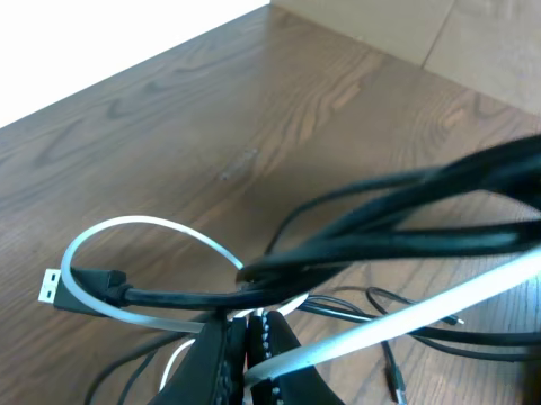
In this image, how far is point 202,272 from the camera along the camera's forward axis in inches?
16.31

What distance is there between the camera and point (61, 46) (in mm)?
530

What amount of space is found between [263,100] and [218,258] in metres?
0.331

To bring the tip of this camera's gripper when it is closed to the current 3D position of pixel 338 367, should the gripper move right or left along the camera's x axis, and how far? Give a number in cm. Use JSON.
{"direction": "right", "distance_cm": 7.5}

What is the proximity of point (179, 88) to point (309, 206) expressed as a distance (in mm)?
324

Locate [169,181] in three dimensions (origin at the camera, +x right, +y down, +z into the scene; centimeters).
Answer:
(-13.8, -2.9, 49.4)

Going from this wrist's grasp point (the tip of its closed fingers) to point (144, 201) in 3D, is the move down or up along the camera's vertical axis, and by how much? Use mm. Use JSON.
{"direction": "up", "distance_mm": 34}

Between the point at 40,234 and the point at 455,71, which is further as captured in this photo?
the point at 455,71

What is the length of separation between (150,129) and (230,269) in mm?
269

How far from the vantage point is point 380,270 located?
0.453 meters

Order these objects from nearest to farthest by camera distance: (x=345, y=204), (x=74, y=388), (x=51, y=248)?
(x=74, y=388)
(x=51, y=248)
(x=345, y=204)

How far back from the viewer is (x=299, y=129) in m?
0.606

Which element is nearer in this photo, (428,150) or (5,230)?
(5,230)

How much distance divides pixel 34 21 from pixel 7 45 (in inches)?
1.94

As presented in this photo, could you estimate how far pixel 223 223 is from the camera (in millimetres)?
463

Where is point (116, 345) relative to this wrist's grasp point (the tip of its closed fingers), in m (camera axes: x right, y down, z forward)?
(-0.144, 0.107, 0.253)

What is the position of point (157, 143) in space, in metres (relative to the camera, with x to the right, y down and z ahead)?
(-0.170, -0.088, 0.538)

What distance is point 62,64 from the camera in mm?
546

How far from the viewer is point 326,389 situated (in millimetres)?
59

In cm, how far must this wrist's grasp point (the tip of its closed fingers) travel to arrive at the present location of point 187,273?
33.0

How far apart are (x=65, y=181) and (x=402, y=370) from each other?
46.0 cm

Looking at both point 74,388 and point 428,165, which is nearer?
point 74,388

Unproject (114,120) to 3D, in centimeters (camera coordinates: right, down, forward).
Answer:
(-24.4, -12.7, 55.6)

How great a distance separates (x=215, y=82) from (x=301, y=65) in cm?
18.9

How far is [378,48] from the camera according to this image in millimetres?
835

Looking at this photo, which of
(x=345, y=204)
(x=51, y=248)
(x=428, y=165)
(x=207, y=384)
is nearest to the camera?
(x=207, y=384)

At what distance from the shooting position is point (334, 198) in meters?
0.516
